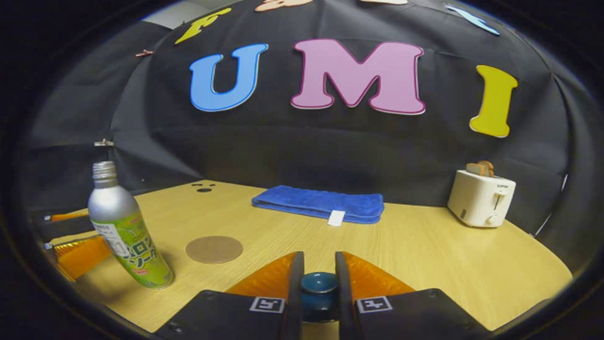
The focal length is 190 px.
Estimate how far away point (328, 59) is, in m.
0.375
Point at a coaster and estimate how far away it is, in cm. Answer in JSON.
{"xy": [210, 249], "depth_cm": 25.7}
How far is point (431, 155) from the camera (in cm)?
45.3
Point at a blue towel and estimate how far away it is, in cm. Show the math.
Position in the image: (313, 203)
Edge pixels: (253, 198), (383, 209)
Size in the image = sqrt((383 - 253)**2 + (209 - 198)**2) = 130 px
Actual size ~ 34.1 cm
Depth = focal length * actual size / size in the image = 190 * 34.1 / 130 = 49.8 cm
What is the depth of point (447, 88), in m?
0.333
